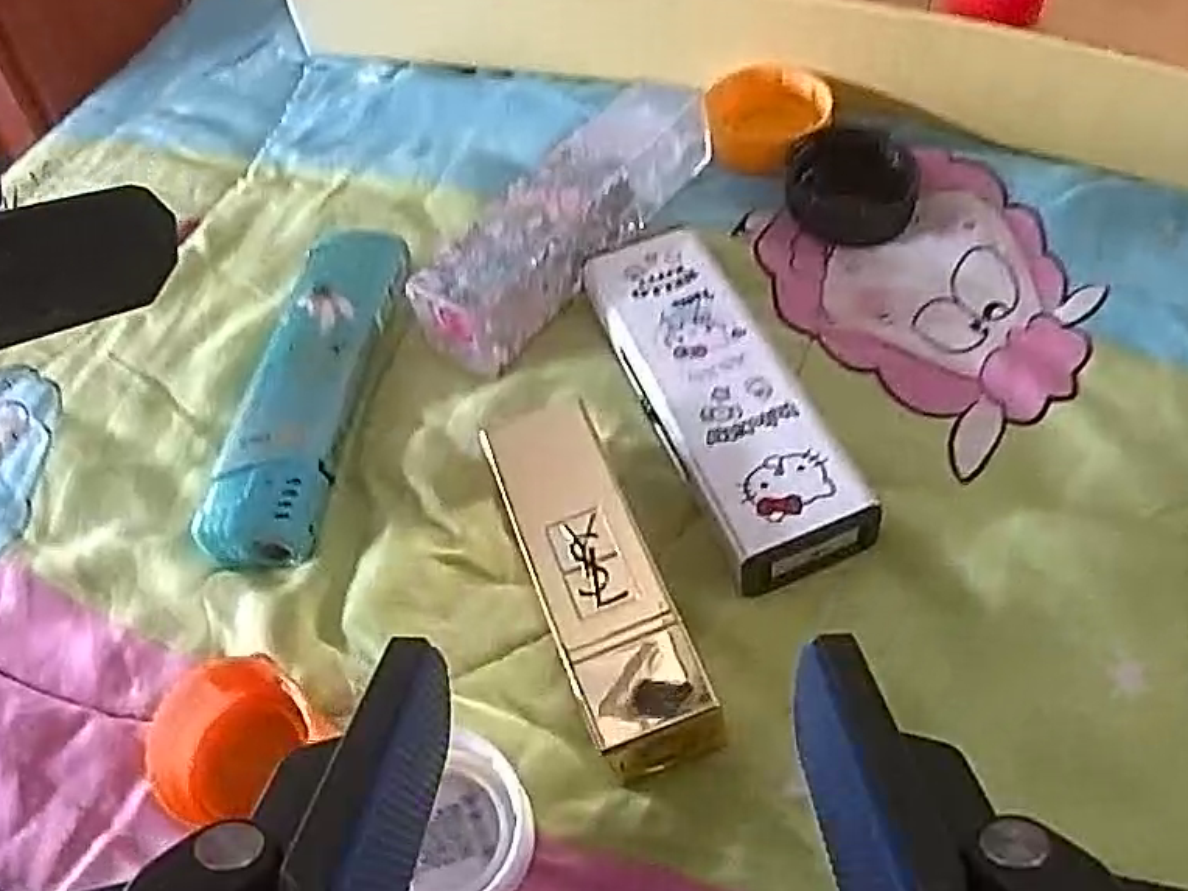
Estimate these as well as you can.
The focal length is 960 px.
If the black cap seen at <851, 179> were pushed a little toward the left edge of the frame, would it get farther from the centre? no
Which image direction, right or left, takes a centred tool away from the black cap seen at <851, 179>? left
